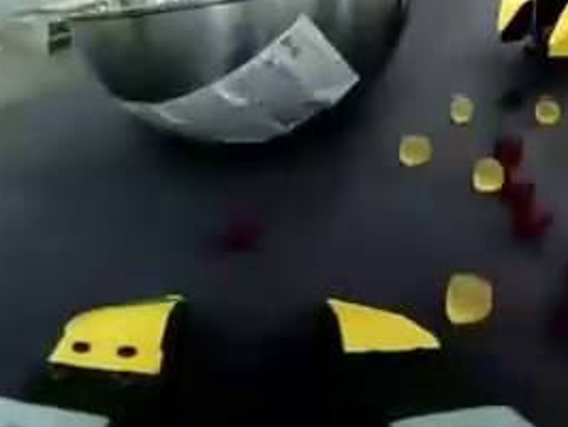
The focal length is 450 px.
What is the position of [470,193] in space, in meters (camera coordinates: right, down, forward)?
(0.084, -0.006, 0.191)

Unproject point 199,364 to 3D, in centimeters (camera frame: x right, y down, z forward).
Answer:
(-2.4, 4.7, 13.0)

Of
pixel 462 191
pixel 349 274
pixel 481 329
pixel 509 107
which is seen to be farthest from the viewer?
pixel 509 107

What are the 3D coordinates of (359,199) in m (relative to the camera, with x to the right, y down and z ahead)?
(0.034, -0.006, 0.200)

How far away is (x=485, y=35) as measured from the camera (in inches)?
16.61

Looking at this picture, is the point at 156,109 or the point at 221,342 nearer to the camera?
the point at 221,342

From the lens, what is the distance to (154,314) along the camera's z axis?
0.345ft

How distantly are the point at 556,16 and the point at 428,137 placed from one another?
0.561 feet

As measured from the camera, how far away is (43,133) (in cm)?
31.3

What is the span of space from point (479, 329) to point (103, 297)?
130mm

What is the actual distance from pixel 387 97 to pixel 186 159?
0.14m

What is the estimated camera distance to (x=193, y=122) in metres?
0.20

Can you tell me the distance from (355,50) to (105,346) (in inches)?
6.10

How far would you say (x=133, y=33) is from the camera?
0.16 meters

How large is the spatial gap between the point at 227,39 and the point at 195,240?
3.24 inches

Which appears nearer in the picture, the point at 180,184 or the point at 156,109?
the point at 156,109

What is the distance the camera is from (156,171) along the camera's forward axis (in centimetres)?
24.2

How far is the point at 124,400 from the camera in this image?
0.07 metres

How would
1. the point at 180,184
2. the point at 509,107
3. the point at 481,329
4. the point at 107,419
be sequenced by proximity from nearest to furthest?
the point at 107,419
the point at 481,329
the point at 180,184
the point at 509,107

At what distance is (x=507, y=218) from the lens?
0.17 meters

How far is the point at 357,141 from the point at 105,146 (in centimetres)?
16.1

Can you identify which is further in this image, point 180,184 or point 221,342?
point 180,184

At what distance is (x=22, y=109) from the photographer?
1.236ft
